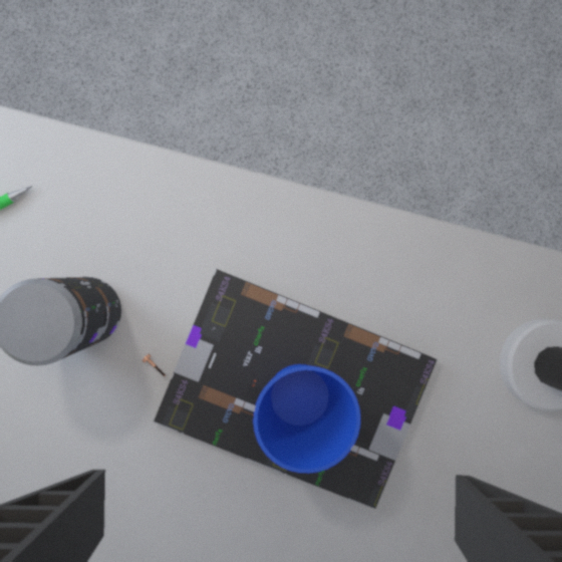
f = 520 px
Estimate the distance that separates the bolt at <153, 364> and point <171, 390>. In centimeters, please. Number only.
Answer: 3.1
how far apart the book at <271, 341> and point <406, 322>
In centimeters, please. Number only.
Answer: 13.8
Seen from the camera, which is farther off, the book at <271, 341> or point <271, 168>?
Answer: point <271, 168>
